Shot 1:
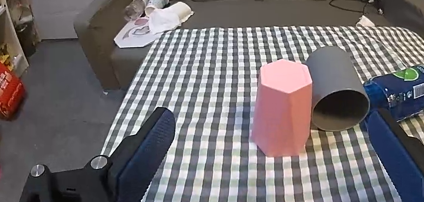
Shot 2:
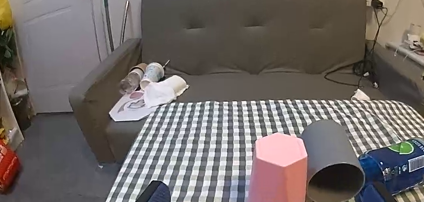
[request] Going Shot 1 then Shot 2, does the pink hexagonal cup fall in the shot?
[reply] yes
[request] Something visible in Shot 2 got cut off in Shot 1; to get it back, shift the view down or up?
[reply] up
